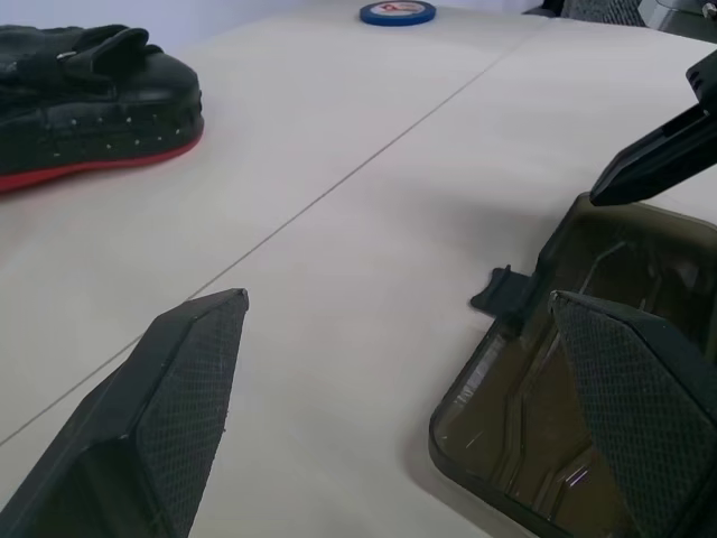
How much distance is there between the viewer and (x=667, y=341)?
7.1 centimetres

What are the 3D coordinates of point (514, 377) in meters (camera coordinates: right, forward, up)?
(0.066, 0.187, -0.045)

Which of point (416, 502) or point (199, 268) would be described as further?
point (199, 268)

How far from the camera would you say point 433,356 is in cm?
20.3

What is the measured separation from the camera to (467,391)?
18.4 cm

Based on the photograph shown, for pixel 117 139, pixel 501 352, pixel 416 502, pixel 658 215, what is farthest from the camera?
pixel 117 139

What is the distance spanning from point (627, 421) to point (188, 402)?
2.85 inches

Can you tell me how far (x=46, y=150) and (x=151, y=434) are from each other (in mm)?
332

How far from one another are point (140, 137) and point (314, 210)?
14.7 cm

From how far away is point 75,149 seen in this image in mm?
313

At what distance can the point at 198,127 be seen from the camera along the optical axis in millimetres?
362

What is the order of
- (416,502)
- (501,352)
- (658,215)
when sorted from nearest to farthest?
1. (416,502)
2. (501,352)
3. (658,215)

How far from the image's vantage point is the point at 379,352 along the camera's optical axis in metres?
0.21

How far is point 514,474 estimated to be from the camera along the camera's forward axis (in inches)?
6.22

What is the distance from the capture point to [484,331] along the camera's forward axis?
0.21 metres

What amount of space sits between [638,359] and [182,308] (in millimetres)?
81

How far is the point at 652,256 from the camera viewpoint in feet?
0.76

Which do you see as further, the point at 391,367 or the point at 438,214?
the point at 438,214

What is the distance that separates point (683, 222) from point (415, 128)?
212mm

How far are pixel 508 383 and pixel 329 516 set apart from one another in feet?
0.29

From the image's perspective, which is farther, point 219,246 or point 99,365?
point 219,246

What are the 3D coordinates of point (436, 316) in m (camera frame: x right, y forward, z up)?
(0.039, 0.220, -0.023)

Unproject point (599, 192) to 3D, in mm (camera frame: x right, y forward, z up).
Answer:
(132, 239, 43)
